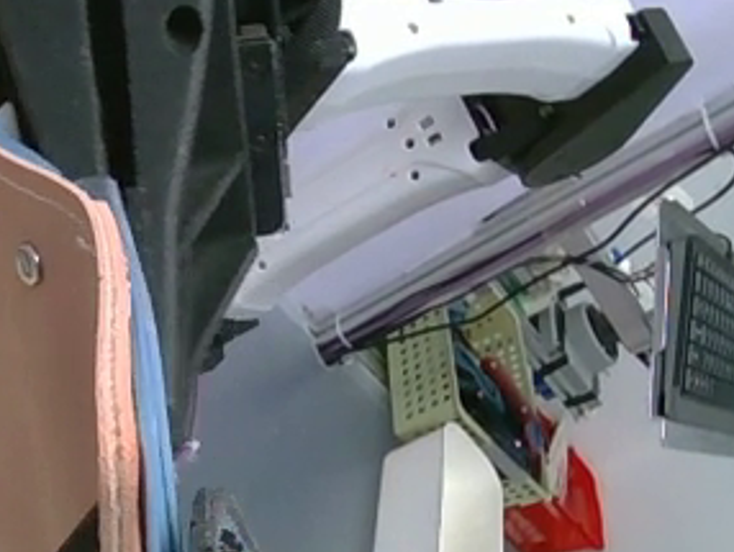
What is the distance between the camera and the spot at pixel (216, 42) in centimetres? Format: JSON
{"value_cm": 22.2}
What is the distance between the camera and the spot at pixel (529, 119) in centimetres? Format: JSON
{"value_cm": 54.8}
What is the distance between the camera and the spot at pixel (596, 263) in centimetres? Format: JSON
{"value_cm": 98.4}
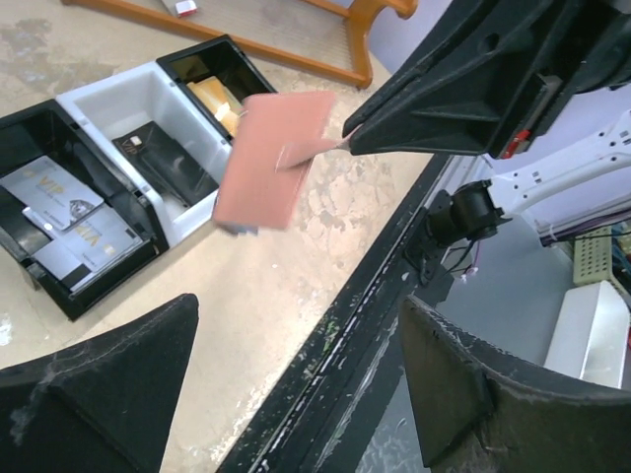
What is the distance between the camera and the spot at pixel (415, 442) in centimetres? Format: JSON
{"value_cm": 54.0}
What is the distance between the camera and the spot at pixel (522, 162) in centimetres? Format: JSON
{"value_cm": 84.4}
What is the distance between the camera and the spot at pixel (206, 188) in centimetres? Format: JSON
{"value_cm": 49.6}
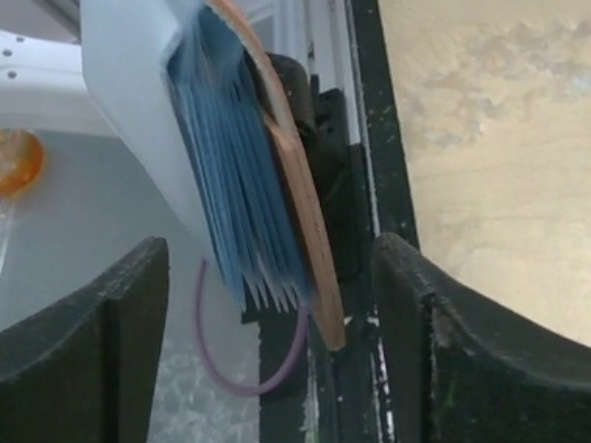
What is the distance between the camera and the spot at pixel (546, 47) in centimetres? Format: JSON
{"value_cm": 51.0}
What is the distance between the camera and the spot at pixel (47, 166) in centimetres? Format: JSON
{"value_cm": 82.7}
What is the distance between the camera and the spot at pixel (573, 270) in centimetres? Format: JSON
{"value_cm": 42.8}
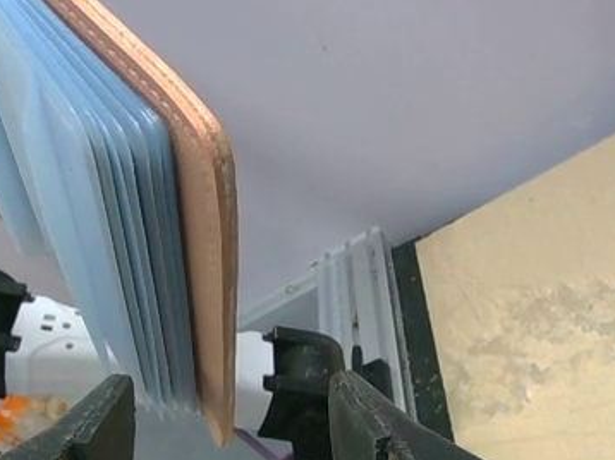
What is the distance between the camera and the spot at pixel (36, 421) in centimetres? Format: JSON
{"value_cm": 81.9}
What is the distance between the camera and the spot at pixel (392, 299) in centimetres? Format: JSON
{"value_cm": 72.1}
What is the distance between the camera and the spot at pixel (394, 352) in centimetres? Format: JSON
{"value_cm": 66.3}
